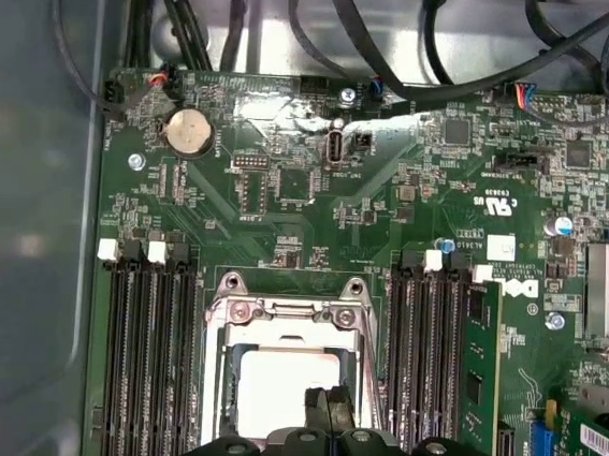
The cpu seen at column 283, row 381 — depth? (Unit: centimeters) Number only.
18.3

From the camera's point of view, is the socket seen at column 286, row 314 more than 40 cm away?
No.

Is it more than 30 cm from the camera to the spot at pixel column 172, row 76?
No.

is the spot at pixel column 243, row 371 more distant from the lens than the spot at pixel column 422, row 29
No.

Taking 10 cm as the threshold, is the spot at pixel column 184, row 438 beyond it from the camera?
Yes.

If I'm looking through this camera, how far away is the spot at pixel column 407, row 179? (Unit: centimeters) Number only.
19.7

